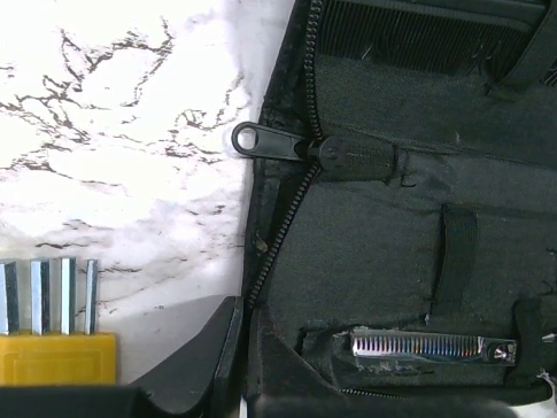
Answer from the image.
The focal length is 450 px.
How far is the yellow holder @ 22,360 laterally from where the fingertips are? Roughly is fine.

Best guess: 6 cm left.

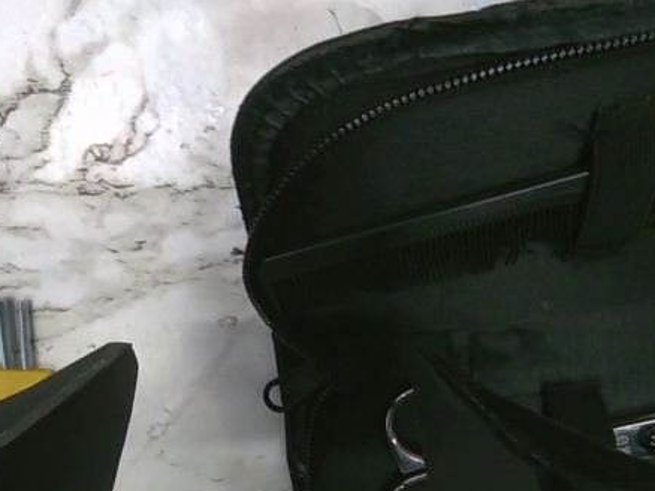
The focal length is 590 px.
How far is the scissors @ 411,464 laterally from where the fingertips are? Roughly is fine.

Best guess: 4 cm right.

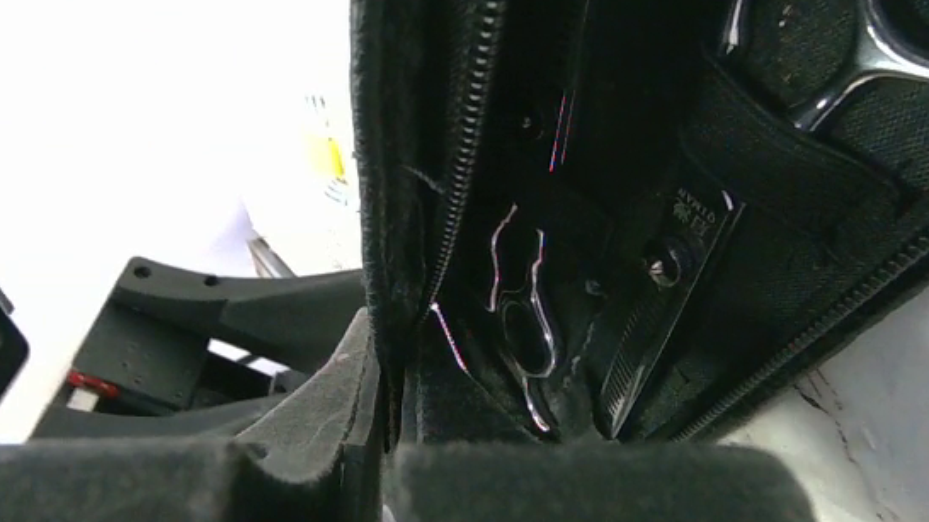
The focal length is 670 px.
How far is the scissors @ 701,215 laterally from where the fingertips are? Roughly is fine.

Best guess: 5 cm right.

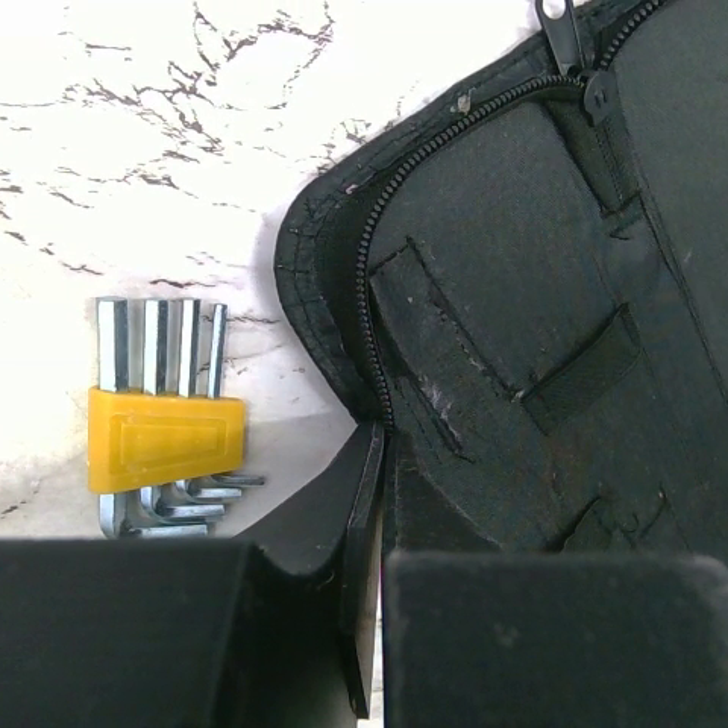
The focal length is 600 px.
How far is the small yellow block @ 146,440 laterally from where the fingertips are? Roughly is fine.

Best guess: 5 cm left.

